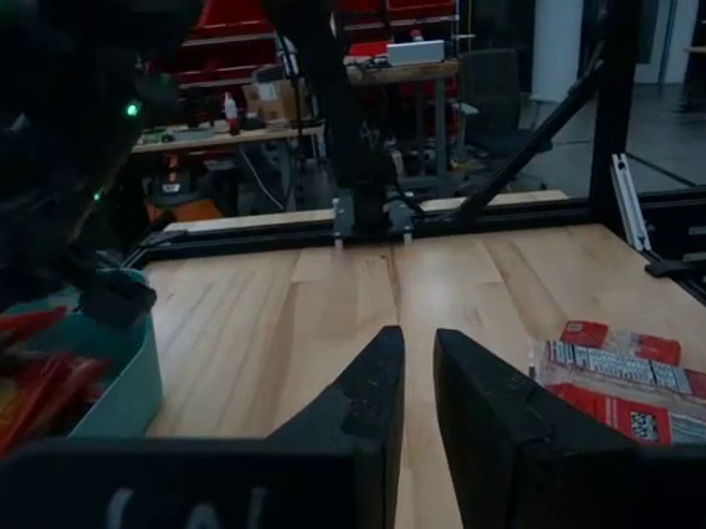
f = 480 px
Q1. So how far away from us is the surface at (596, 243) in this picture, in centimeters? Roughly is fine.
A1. 68 centimeters.

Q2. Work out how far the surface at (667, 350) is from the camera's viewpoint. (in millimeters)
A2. 420 millimeters.

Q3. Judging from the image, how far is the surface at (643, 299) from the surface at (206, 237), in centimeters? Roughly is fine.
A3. 67 centimeters.

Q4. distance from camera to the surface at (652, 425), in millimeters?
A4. 330 millimeters.

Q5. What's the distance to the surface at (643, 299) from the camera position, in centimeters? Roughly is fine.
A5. 53 centimeters.

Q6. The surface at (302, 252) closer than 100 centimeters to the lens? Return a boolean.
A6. True

